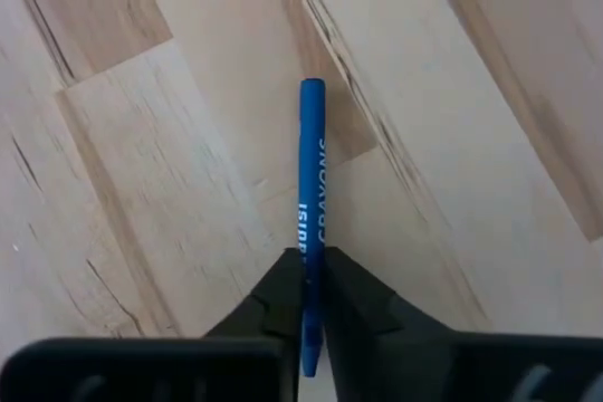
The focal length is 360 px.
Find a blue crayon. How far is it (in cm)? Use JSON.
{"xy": [313, 113], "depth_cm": 9.5}
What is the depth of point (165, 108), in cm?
10.4
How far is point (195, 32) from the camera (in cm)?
10.6
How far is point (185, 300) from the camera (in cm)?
10.0
